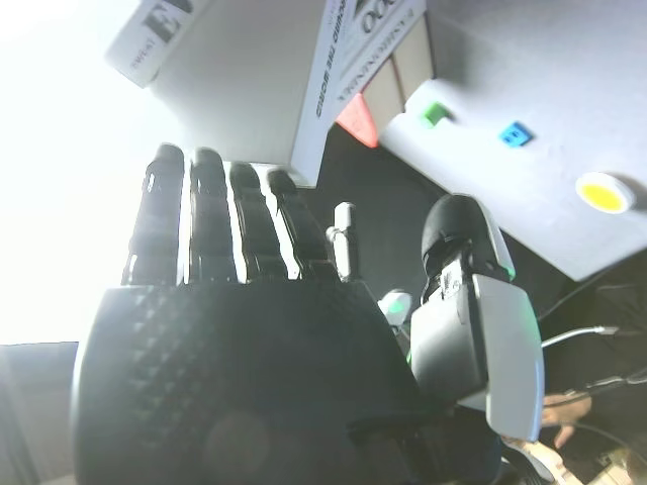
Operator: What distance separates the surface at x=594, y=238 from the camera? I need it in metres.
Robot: about 0.441 metres
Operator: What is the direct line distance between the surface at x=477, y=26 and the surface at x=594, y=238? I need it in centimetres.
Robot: about 34.6 centimetres
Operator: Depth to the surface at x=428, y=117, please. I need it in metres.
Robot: about 0.445 metres
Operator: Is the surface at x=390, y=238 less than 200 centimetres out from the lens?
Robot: yes
